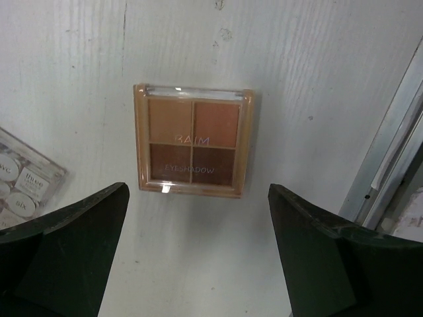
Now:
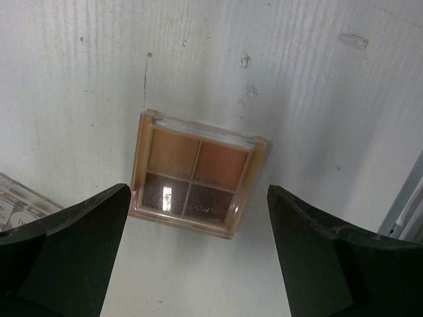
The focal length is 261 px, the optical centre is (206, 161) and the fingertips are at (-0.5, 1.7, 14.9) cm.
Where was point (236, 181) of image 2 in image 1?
[234, 137]
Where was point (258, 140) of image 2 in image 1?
[247, 93]
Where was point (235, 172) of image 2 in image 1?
[231, 127]
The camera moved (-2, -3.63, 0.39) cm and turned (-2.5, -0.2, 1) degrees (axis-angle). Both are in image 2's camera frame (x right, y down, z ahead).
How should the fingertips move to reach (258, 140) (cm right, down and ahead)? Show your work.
Match in image 1: (247, 93)
Lens distortion: small
With the camera's turn undone = (247, 93) rotated by (2.5, 0.2, -1) degrees = (247, 80)
Parallax in y = 80 - 140 = -60 px
Pixels from centre = 80 - 161 = -81 px
Depth = (focal length * move down - pixels from centre * move ahead) / parallax = (261 * (-3.63) - (-81) * 0.39) / (-60) = (-947.43 - (-31.59)) / (-60) = -915.84 / (-60) = 15.3 cm
Right of the camera = (x - centre x) * depth / focal length = (258 - 206) * 15.3 / 261 = 3.0 cm
Down from the camera = (y - centre y) * depth / focal length = (140 - 161) * 15.3 / 261 = -1.2 cm
Offset = (right, down, depth) - fingertips = (3.0, -1.2, 15.3) - (-0.5, 1.7, 14.9) = (3.5, -2.9, 0.4) cm
Is that point where the fingertips would close? no
